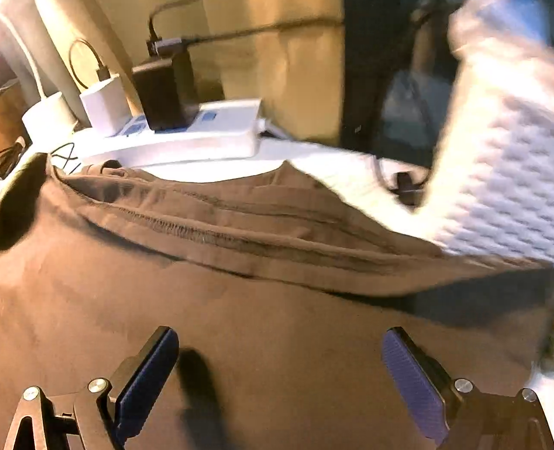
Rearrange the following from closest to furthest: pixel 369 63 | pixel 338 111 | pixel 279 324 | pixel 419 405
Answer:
pixel 419 405 < pixel 279 324 < pixel 369 63 < pixel 338 111

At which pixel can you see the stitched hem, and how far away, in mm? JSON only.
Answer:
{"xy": [206, 237], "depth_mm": 142}

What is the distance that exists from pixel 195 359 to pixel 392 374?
0.288ft

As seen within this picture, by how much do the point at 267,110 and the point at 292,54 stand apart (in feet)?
0.218

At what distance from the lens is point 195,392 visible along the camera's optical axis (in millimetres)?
96

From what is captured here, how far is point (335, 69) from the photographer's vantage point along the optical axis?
0.162 m

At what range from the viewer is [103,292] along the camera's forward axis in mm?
132

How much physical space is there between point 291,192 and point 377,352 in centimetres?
9.6

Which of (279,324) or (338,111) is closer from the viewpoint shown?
(279,324)

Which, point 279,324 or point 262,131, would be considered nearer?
point 279,324

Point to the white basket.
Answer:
(532, 176)

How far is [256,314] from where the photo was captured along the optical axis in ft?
0.390

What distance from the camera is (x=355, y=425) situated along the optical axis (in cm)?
8.1

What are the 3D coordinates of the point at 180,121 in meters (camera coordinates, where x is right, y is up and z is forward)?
(-0.081, 0.089, 0.203)

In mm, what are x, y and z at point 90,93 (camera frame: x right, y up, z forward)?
(-174, 131, 183)

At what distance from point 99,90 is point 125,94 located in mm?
46

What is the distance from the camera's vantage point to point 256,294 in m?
0.126

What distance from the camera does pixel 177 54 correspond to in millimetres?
166

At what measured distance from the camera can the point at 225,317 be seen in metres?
0.120
